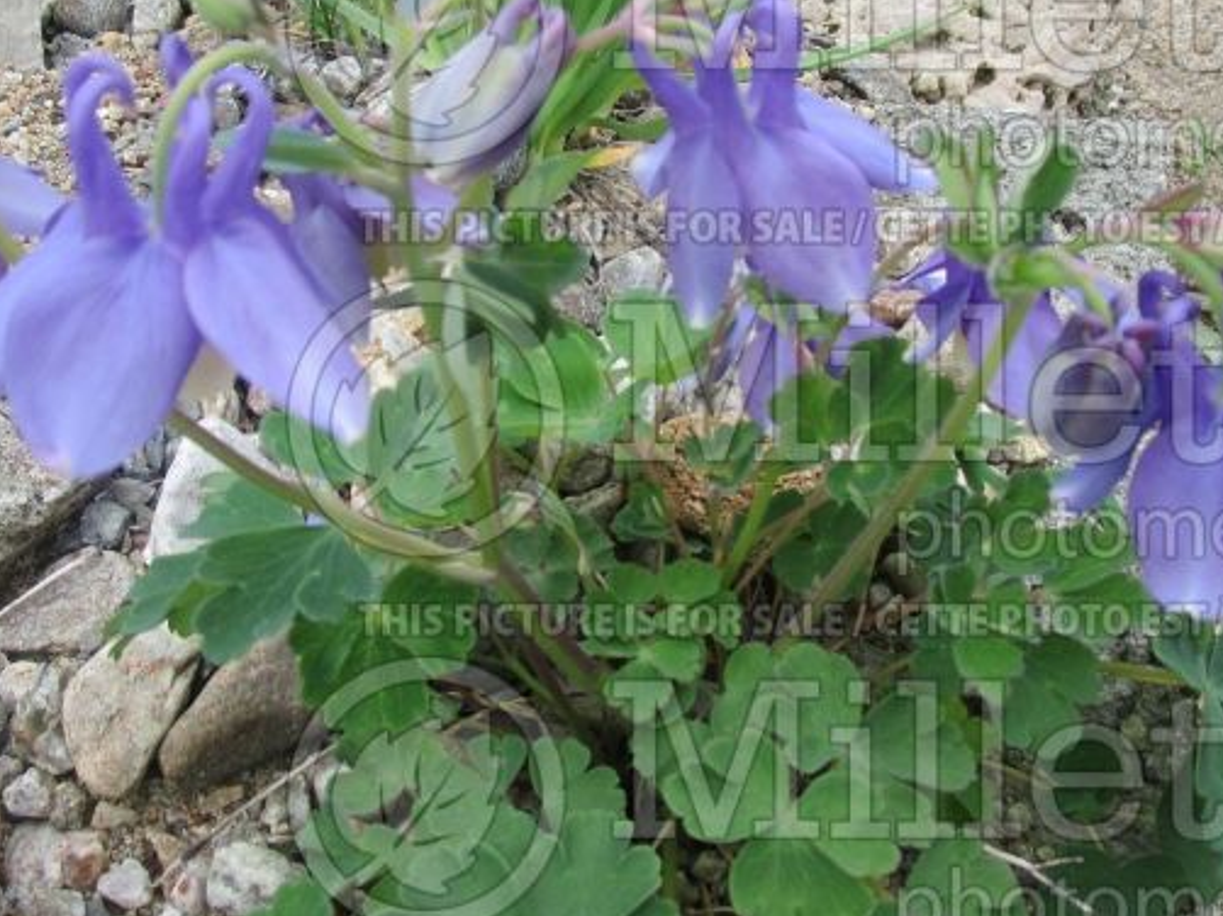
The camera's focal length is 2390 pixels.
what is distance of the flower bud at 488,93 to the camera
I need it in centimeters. ~35.2 centimeters
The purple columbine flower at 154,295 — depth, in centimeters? ~33.1 centimeters
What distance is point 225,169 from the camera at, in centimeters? ~33.4 centimeters
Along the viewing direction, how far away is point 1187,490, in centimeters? ~35.5 centimeters
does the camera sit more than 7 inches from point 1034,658 Yes
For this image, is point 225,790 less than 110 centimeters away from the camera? Yes
